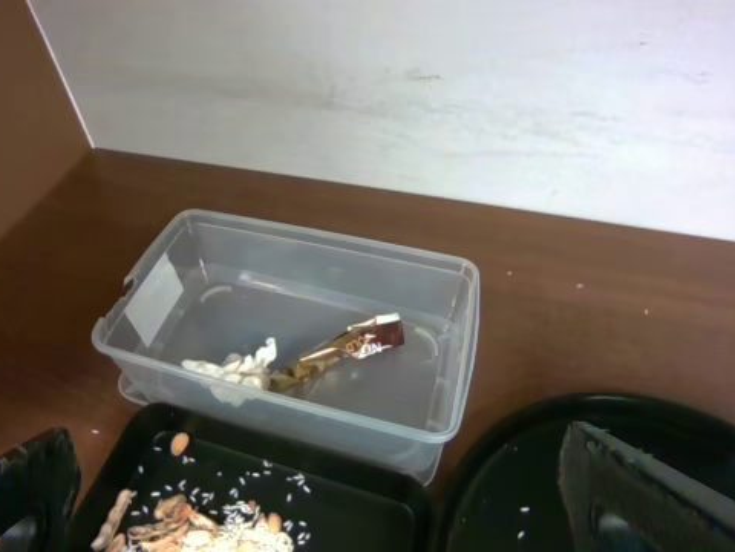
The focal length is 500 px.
Please report the distance between the lens and the gold-brown wrapper. Roughly is fine. Say it as you would aloud.
Answer: four hundred ninety-nine millimetres
Tell me the horizontal and vertical moves to align the end effector with the shallow black tray at (363, 512). Roughly is fine. Say it as you would aloud.
Answer: right: thirty-five millimetres, then down: two hundred eighty-nine millimetres
find the forward offset of the shallow black tray at (363, 512) from the fingertips along the tool axis
Roughly is fine. Say it as you would aloud.
Answer: two hundred sixteen millimetres
State the lateral offset of the gold-brown wrapper with respect to the gripper tips. Roughly is fine. Say it as you would aloud.
Answer: right: forty-nine millimetres
